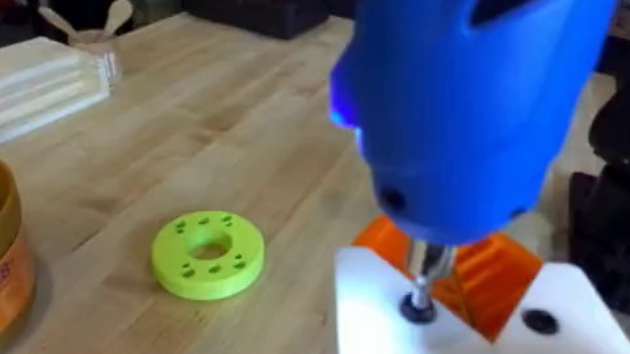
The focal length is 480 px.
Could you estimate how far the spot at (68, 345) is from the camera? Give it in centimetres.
32.9 cm
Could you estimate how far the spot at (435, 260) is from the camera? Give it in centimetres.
12.4 cm
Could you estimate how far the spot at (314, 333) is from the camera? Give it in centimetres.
35.7 cm
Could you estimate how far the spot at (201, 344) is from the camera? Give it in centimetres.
34.0 cm
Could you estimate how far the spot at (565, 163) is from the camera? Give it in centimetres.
60.4 cm
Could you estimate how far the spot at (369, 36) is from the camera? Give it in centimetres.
10.5 cm
